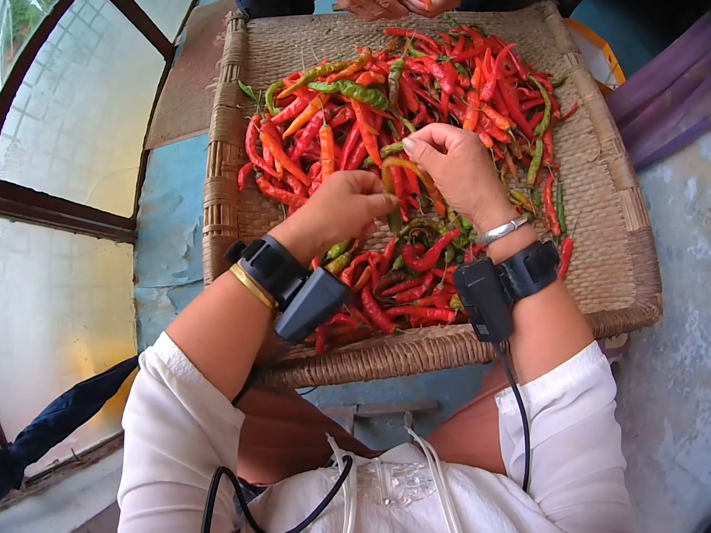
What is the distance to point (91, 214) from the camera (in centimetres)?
55.3

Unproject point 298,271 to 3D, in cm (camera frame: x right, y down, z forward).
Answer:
(-4.8, 0.4, 24.7)

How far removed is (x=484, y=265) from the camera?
215mm

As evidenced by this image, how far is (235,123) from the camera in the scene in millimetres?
331

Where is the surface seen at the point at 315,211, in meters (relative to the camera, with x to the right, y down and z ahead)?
(-0.034, -0.047, 0.245)

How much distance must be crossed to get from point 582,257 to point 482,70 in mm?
305

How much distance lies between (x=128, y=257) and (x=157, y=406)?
783 mm

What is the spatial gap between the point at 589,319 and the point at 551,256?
127 mm

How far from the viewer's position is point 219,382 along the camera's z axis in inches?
8.65

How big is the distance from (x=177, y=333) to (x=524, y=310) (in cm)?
28.7

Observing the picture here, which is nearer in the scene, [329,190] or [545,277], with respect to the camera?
[545,277]

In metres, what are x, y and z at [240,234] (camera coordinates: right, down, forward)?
(-0.132, -0.037, 0.317)

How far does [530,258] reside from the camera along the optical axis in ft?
0.673

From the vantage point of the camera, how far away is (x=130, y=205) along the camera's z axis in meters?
0.728

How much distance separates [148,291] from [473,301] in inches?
34.39

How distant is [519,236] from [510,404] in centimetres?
16.8

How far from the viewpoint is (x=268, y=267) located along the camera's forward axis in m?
0.230

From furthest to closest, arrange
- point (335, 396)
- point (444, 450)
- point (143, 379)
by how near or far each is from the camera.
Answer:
point (335, 396), point (444, 450), point (143, 379)

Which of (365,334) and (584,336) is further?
(365,334)

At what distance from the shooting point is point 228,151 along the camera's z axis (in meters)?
0.321

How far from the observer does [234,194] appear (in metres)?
0.315

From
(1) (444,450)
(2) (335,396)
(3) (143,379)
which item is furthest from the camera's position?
(2) (335,396)

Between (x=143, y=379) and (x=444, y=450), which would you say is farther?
(x=444, y=450)
